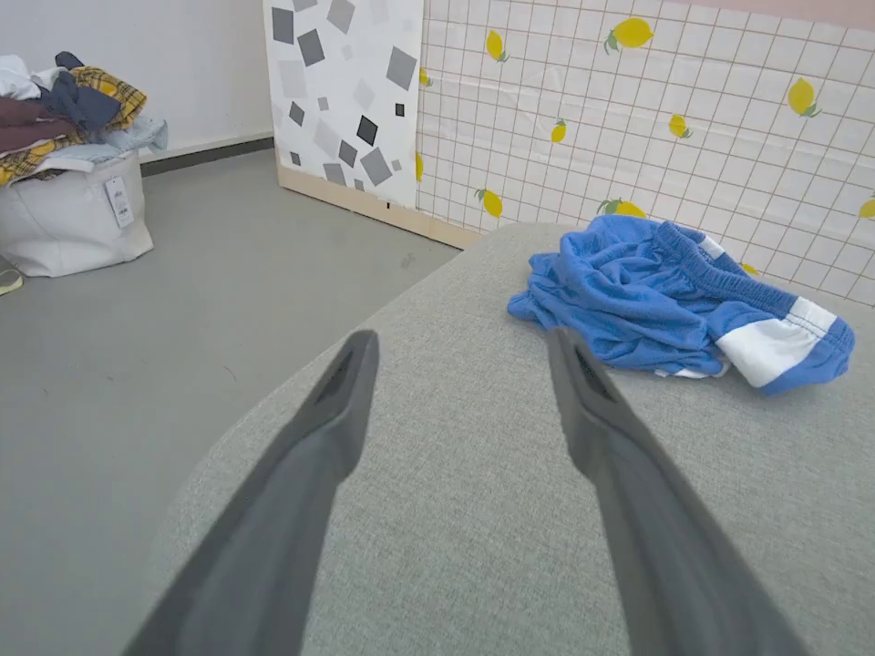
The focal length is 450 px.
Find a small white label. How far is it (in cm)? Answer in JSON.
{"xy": [117, 194], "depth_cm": 101.8}
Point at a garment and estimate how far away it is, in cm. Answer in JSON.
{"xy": [643, 285], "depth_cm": 30.1}
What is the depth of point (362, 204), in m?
1.364
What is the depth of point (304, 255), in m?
1.186
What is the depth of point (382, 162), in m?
1.251
